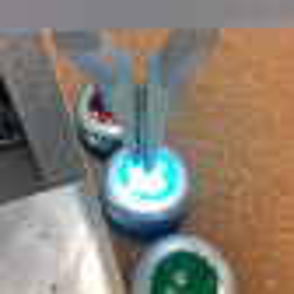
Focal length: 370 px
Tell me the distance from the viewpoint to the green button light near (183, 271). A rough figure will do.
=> Looking through the camera, the green button light near (183, 271) is about 0.23 metres away.
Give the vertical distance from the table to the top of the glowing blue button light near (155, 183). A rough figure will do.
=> The top of the glowing blue button light near (155, 183) is 0.05 metres above the table.
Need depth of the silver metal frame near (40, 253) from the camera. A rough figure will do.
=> The camera is separated from the silver metal frame near (40, 253) by 0.70 metres.
